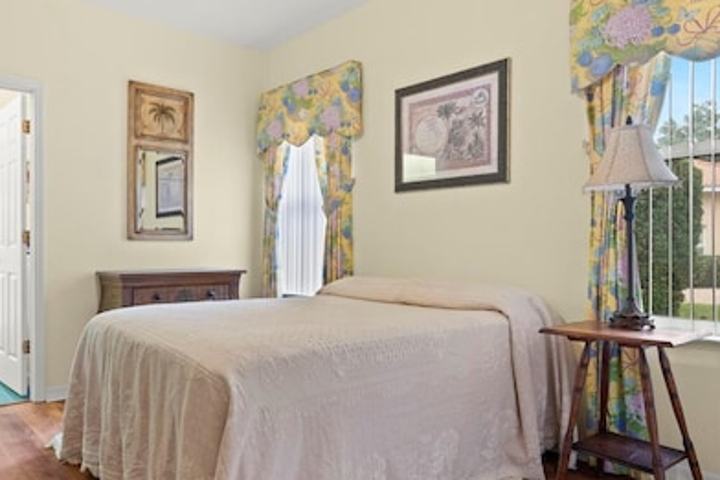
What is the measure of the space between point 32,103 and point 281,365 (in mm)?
2841

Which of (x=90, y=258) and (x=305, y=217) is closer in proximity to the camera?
(x=90, y=258)

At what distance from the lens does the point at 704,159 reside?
8.10 feet

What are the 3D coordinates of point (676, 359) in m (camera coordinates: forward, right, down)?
(2.49, 1.30, 0.50)

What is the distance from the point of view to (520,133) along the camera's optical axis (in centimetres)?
297

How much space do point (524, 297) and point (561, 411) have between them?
0.55 m

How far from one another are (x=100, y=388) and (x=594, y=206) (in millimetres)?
2311

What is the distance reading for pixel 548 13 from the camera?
286cm

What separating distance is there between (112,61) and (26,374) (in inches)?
87.0

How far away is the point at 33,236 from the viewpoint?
132 inches

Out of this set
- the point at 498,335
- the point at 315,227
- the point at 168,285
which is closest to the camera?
the point at 498,335

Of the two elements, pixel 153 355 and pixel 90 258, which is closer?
pixel 153 355

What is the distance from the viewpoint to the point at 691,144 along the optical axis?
2498 mm

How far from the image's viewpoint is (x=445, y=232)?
3.30 meters

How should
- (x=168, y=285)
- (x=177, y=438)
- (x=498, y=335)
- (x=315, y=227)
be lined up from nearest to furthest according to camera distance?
(x=177, y=438)
(x=498, y=335)
(x=168, y=285)
(x=315, y=227)

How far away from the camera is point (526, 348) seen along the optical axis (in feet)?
8.20

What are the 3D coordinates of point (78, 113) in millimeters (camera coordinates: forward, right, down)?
(3516, -1910, -858)

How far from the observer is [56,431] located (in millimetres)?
2779

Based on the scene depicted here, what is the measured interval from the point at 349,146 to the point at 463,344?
6.48 ft

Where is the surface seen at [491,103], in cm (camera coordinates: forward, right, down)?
(308, 68, -73)

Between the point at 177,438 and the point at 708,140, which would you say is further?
the point at 708,140

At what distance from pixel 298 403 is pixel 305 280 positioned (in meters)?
2.62

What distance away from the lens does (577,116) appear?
2751 millimetres
